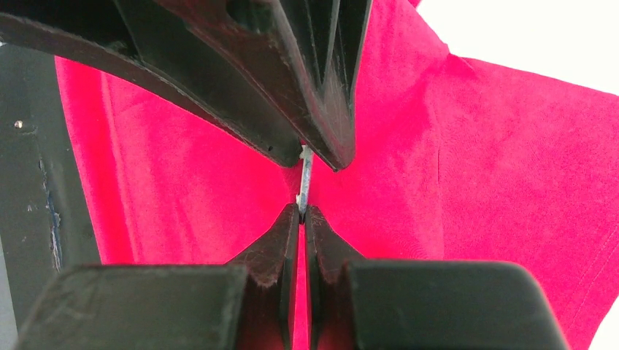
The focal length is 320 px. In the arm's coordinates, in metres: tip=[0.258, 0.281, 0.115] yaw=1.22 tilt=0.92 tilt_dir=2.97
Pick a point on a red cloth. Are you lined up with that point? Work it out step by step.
Red cloth: at (480, 179)
Where the gripper would land if it went straight down: (328, 203)
Offset right in the picture ≈ 0.107 m
Offset up in the picture ≈ 0.018 m
Picture right, in the arm's axes = (cos(yaw), sin(yaw)) = (cos(1.22), sin(1.22)) = (0.344, 0.939)
Picture up, in the arm's axes = (-sin(yaw), cos(yaw)) = (-0.939, 0.344)
Move = offset right * picture right + offset up * picture up = 0.107 * (0.344, 0.939) + 0.018 * (-0.939, 0.344) = (0.020, 0.107) m
New position = tip + move = (0.258, 0.281) + (0.020, 0.107) = (0.278, 0.388) m
Length of the move = sqrt(0.020^2 + 0.107^2) = 0.109 m
Lined up (within 0.02 m)? 0.109 >= 0.02, so no
